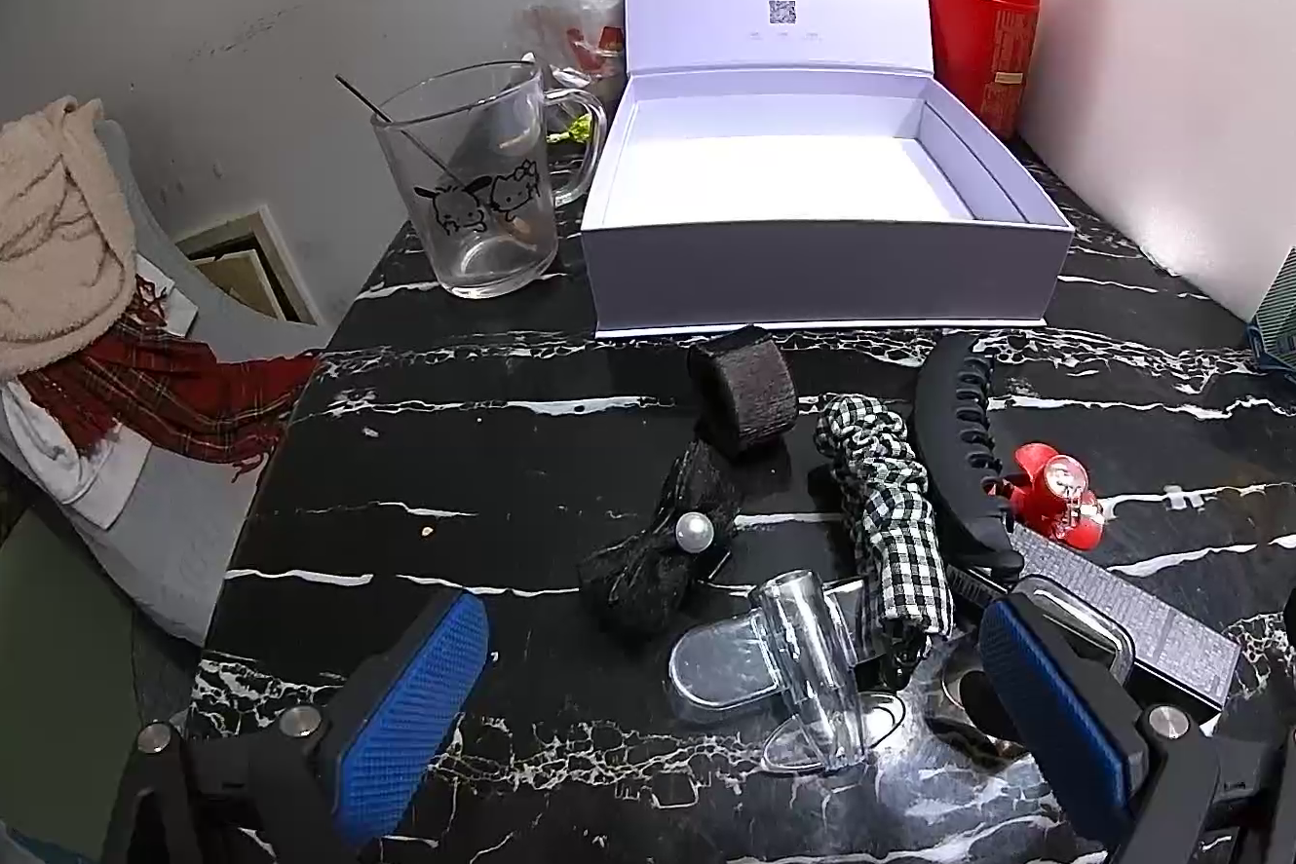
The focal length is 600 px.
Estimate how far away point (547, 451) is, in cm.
23.3
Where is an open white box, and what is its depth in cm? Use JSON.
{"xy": [810, 268], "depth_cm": 25.1}
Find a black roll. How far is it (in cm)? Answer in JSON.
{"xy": [743, 390], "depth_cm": 20.3}
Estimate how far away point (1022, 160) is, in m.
0.409
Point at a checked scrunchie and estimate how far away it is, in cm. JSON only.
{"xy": [888, 512], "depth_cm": 17.2}
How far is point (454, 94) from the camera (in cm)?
26.5
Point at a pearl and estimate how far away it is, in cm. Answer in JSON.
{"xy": [694, 533], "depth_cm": 16.7}
